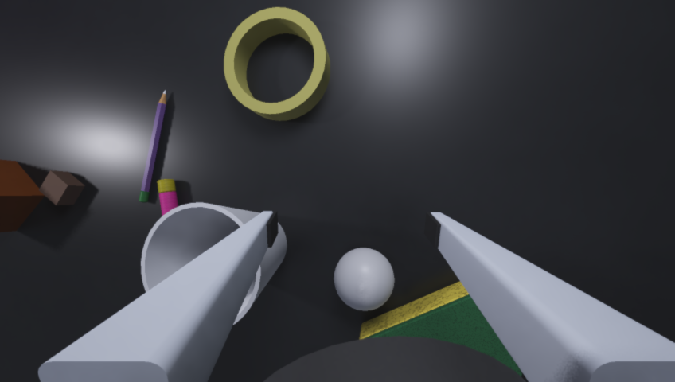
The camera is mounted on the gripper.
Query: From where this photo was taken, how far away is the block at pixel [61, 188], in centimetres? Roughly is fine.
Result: 29 centimetres
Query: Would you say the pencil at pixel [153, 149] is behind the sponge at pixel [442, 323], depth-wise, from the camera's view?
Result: Yes
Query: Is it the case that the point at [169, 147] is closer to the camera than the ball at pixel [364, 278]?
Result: No
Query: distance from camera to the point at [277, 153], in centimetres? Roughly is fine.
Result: 27 centimetres
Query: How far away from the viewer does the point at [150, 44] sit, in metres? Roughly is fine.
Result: 0.30 metres
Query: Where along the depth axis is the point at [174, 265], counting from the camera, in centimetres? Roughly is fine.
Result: 22 centimetres
